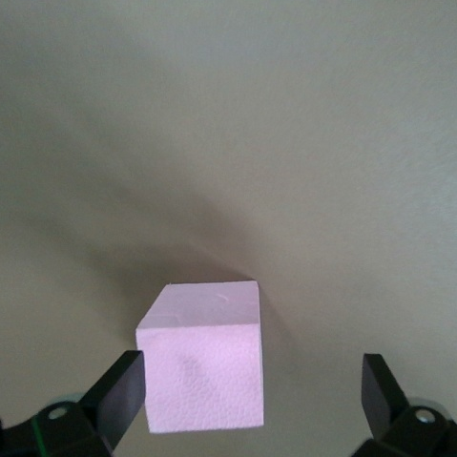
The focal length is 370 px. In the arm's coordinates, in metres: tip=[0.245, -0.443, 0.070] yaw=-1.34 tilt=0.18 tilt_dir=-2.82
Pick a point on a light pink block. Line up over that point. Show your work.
Light pink block: pixel (203, 366)
Spot straight below the gripper: (255, 354)
Offset right in the image ~ -0.025 m
Offset up in the image ~ -0.004 m
Image right, in the arm's axes = (cos(yaw), sin(yaw)) = (cos(-1.34), sin(-1.34)) = (0.229, -0.973)
Image up, in the arm's axes = (-sin(yaw), cos(yaw)) = (0.973, 0.229)
Move = offset right * image right + offset up * image up = -0.025 * (0.229, -0.973) + (-0.004) * (0.973, 0.229) = (-0.010, 0.023) m
Target = tip + move = (0.245, -0.443) + (-0.010, 0.023) = (0.235, -0.420) m
Distance to move = sqrt((-0.010)**2 + 0.023**2) = 0.025 m
Lined up to begin with (within 0.02 m)? 0.025 >= 0.02, so no
